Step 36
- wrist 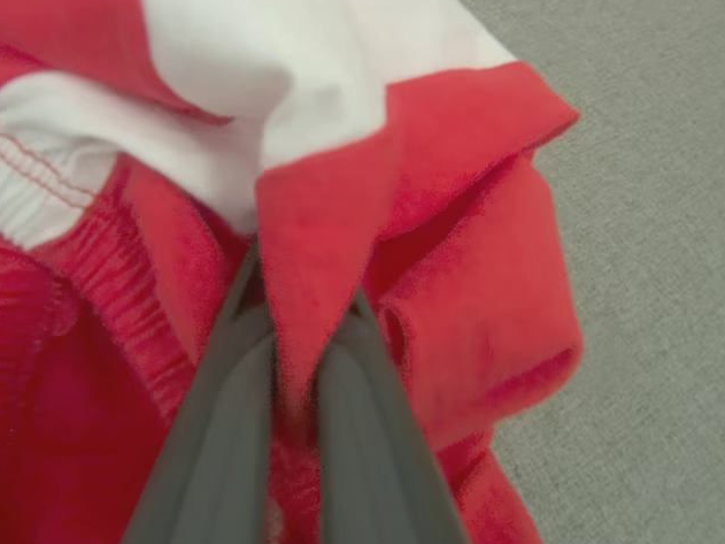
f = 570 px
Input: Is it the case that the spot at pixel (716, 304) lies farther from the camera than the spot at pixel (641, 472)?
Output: yes
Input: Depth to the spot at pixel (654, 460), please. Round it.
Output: 21 cm
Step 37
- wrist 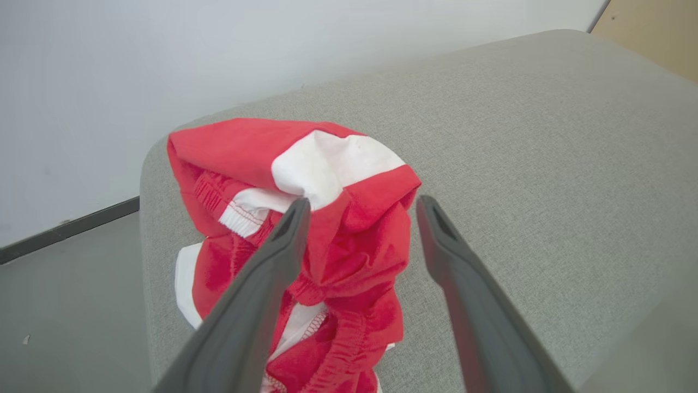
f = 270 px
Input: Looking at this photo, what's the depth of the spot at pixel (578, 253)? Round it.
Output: 25 cm
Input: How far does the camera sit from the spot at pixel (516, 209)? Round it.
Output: 28 cm
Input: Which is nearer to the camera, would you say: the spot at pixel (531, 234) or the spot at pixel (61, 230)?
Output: the spot at pixel (531, 234)
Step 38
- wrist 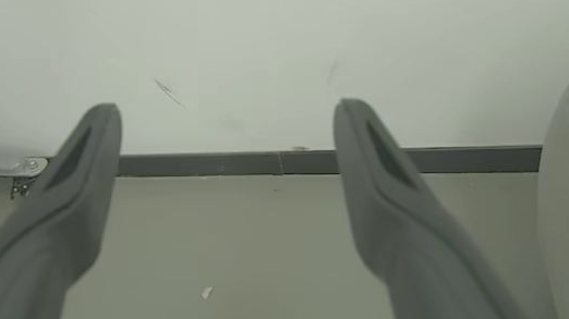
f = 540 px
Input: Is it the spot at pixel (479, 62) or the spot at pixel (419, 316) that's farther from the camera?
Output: the spot at pixel (479, 62)
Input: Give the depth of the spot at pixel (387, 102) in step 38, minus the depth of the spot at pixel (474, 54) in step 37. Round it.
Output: 28 cm
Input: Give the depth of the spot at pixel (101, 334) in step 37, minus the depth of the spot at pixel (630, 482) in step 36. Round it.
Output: 26 cm
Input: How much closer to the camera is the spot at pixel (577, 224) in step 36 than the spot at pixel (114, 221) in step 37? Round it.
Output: 34 cm
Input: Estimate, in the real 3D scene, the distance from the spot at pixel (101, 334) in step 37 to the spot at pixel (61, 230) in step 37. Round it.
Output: 27 cm
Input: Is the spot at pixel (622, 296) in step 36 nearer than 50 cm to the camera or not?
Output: yes
